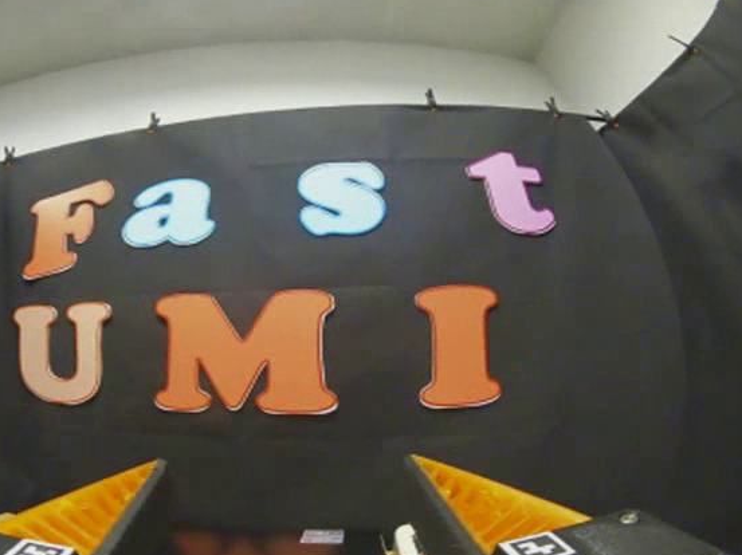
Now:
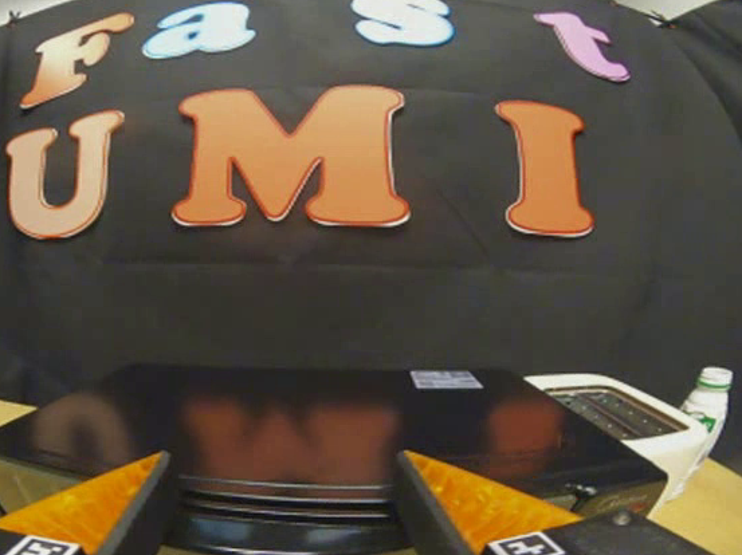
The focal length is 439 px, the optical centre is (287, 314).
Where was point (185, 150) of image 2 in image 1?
[161, 347]
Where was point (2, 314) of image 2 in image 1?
[13, 454]
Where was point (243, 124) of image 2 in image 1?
[206, 328]
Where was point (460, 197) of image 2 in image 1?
[381, 384]
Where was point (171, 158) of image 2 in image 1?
[150, 350]
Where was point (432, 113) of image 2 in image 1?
[360, 309]
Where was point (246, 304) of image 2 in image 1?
[213, 469]
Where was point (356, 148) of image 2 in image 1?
[294, 351]
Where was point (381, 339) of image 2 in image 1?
[320, 496]
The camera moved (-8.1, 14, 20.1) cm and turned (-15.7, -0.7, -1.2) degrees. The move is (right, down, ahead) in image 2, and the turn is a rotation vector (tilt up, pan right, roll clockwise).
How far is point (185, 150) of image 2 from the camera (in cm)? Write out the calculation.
Match in image 1: (161, 347)
Lens distortion: too large to triangulate
Depth ≈ 71.2 cm
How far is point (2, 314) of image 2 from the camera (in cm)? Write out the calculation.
Match in image 1: (13, 454)
Lens distortion: too large to triangulate
Depth ≈ 85.8 cm
